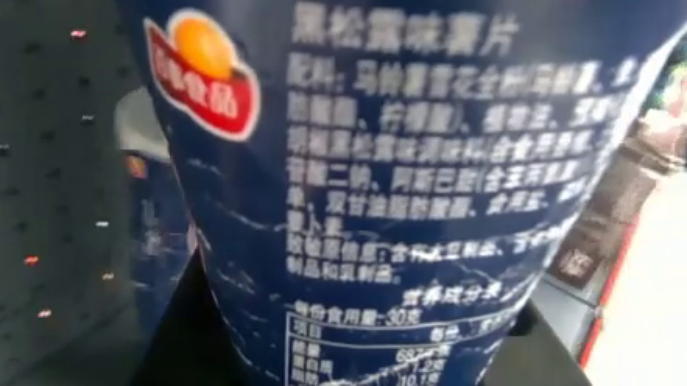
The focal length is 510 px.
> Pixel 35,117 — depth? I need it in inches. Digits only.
9.8
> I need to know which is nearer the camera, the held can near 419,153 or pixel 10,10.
held can near 419,153
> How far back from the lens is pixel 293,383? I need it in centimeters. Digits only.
6.4
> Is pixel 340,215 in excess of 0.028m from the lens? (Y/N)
Y
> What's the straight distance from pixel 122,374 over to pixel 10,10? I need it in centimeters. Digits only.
23.6
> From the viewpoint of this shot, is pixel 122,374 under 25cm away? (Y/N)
N
